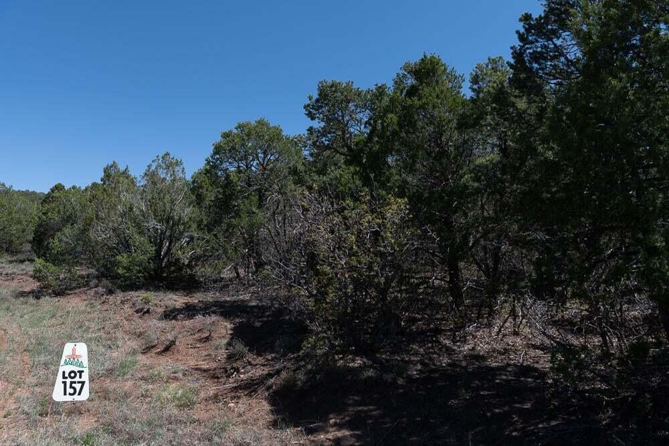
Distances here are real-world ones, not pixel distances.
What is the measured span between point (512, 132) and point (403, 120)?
266 cm

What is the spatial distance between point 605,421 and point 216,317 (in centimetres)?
1128

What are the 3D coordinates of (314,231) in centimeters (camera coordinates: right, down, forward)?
(-38, 16, 847)

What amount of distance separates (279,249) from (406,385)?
13.3ft

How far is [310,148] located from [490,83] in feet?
34.3

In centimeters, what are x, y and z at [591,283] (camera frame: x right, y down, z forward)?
(347, 82, 589)

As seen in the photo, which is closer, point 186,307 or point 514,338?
point 514,338

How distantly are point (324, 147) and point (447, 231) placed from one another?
34.3 feet

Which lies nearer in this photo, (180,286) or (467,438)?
(467,438)

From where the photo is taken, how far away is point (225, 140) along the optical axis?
63.9 feet

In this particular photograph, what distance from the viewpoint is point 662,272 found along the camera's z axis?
177 inches

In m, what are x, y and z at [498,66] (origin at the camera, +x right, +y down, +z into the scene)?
(5.39, -5.16, 14.38)

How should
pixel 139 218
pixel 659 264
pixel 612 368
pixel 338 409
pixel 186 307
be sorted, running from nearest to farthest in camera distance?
pixel 659 264, pixel 612 368, pixel 338 409, pixel 186 307, pixel 139 218

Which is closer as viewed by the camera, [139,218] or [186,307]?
[186,307]

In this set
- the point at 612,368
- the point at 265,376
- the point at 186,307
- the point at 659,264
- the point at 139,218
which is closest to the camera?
the point at 659,264

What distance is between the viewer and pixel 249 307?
1619cm

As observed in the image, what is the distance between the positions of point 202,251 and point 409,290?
1483 centimetres

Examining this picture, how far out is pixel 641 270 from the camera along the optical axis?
16.4 feet

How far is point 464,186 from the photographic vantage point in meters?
9.30

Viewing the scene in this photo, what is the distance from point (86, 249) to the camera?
22438 mm

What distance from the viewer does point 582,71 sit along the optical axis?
6.41 metres

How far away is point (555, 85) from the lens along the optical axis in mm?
9188

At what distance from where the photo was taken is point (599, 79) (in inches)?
229
